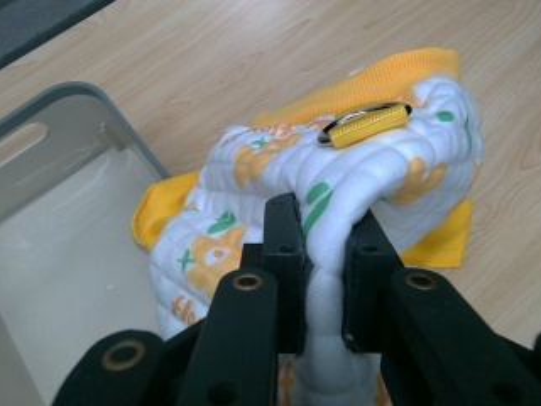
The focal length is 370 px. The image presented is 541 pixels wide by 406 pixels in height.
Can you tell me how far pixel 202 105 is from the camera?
1.262 feet

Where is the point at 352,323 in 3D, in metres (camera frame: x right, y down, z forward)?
(0.018, 0.027, 0.081)

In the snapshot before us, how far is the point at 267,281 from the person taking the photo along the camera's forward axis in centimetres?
7.3

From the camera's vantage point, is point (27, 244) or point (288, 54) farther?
point (288, 54)

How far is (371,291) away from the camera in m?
0.08

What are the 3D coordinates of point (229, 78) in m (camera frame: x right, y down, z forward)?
(-0.044, -0.134, 0.395)

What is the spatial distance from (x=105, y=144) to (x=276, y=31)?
0.22 meters

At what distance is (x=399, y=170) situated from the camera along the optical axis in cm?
9.2

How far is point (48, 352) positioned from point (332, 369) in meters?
0.31

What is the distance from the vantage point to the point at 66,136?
0.33 meters

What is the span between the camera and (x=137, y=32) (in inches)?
16.84

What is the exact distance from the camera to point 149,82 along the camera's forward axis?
0.40 metres

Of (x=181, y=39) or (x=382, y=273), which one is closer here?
(x=382, y=273)

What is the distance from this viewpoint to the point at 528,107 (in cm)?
36.1

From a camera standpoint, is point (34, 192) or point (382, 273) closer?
point (382, 273)

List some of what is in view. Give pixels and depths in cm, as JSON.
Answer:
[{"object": "quilted white cloth", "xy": [355, 170], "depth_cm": 9.2}]

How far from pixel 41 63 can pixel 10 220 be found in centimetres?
19.1

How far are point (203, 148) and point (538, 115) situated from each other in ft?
1.09
